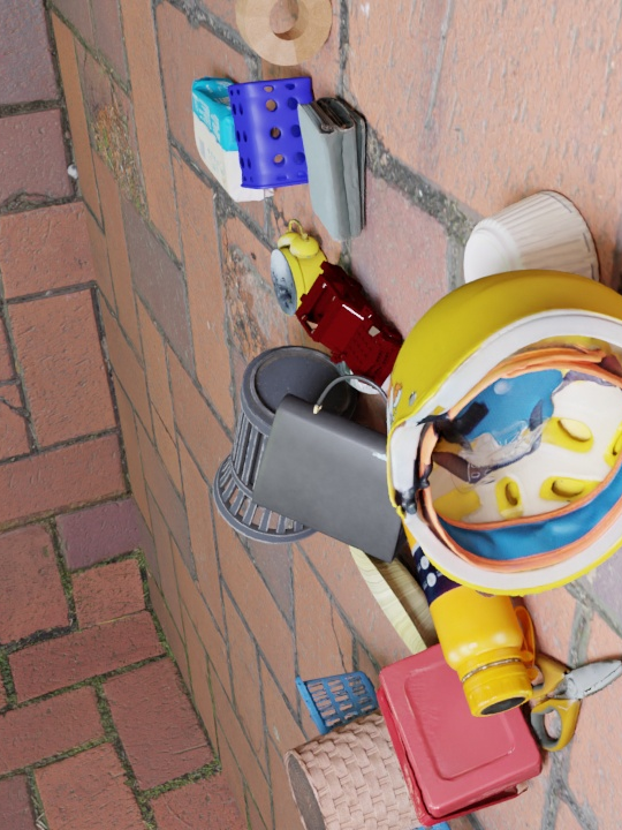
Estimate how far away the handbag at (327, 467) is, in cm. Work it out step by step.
Edge pixels: (259, 461), (401, 526)
Real size parallel to the image plane ≈ 17.0 cm
Size in pixels = sqrt((401 - 259)^2 + (526 - 461)^2) = 156 px
Focal length ≈ 1060 px
Depth = focal length * real size / size in pixels = 1060 * 17.0 / 156 = 115.5 cm
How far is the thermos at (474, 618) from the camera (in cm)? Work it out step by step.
Edge pixels: (412, 537), (475, 716)
Real size parallel to the image plane ≈ 18.1 cm
Size in pixels = sqrt((475 - 412)^2 + (716 - 537)^2) = 190 px
Depth = focal length * real size / size in pixels = 1060 * 18.1 / 190 = 101.0 cm
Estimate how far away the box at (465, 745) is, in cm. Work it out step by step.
Edge pixels: (432, 645), (488, 806)
Real size parallel to the image plane ≈ 17.4 cm
Size in pixels = sqrt((488 - 432)^2 + (806 - 645)^2) = 170 px
Depth = focal length * real size / size in pixels = 1060 * 17.4 / 170 = 108.5 cm
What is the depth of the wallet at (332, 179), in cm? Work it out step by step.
Edge pixels: (327, 97), (348, 240)
Real size parallel to the image plane ≈ 15.3 cm
Size in pixels = sqrt((348 - 327)^2 + (240 - 97)^2) = 145 px
Depth = focal length * real size / size in pixels = 1060 * 15.3 / 145 = 111.8 cm
